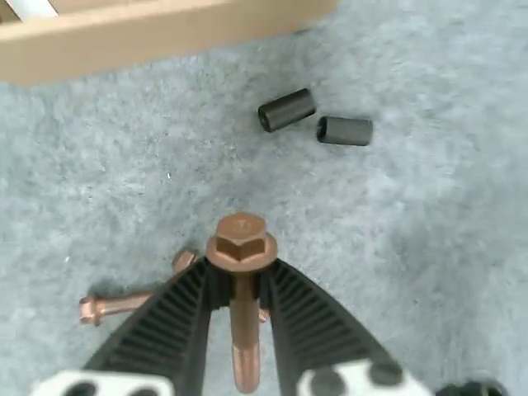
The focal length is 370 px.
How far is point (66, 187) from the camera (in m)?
0.224
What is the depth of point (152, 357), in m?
0.082
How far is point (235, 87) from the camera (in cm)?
24.5
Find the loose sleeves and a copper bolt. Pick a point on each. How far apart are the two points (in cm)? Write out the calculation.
Loose sleeves: pixel (286, 110), depth ≈ 23.8 cm
Copper bolt: pixel (241, 248), depth ≈ 10.9 cm
Gap across the image ≈ 7.4 cm
Depth gap = 23.8 − 10.9 = 12.9 cm
Distance = √(gap across the image² + depth gap²) = √(7.4² + 12.9²) = 14.9 cm
